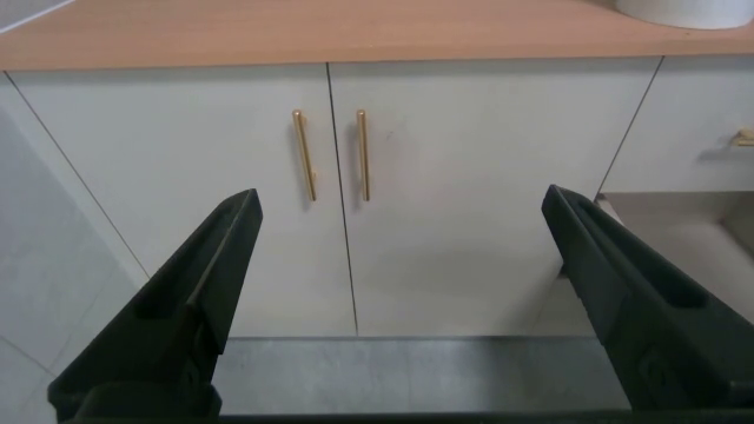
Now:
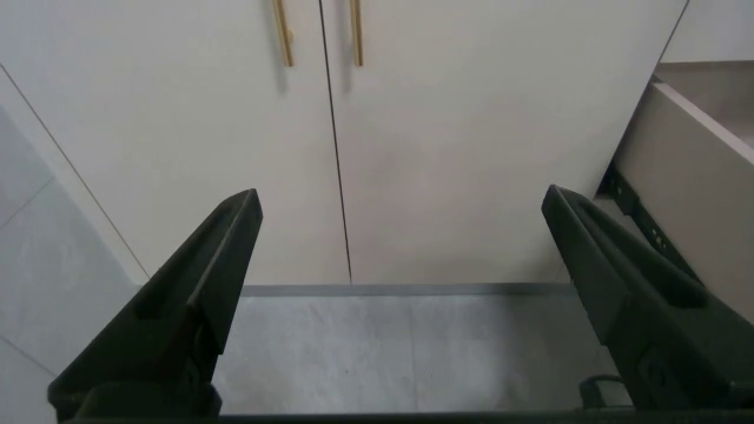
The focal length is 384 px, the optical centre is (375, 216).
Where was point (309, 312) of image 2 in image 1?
[319, 354]
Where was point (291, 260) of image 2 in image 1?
[306, 318]
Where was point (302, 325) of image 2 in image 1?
[313, 366]
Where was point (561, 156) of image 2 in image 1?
[528, 249]
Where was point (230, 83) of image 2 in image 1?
[265, 203]
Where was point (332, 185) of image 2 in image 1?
[343, 268]
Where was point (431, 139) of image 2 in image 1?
[423, 239]
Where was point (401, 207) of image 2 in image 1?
[399, 283]
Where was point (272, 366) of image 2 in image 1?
[289, 404]
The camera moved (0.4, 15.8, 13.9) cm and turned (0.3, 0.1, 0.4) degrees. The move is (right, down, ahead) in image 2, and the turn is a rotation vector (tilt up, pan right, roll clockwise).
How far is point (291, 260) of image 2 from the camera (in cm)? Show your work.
In image 1: (306, 318)
Lens distortion: small
Without the rotation = (306, 318) rotated by (-0.3, -0.1, -0.4) degrees = (306, 321)
Shift in y = 321 - 260 = 61 px
Pixels from centre = 321 - 216 = 105 px
Depth = (focal length × move down - pixels from centre × move ahead) / shift = (384 × 15.8 - 105 × 13.9) / 61 = (6067.2 - 1459.5) / 61 = 4607.7 / 61 = 75.5 cm
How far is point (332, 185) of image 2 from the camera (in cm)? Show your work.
In image 1: (343, 268)
Lens distortion: small
Without the rotation = (343, 268) rotated by (-0.3, -0.1, -0.4) degrees = (343, 270)
Shift in y = 270 - 185 = 85 px
Pixels from centre = 270 - 216 = 54 px
Depth = (focal length × move down - pixels from centre × move ahead) / shift = (384 × 15.8 - 54 × 13.9) / 85 = (6067.2 - 750.6) / 85 = 5316.6 / 85 = 62.5 cm
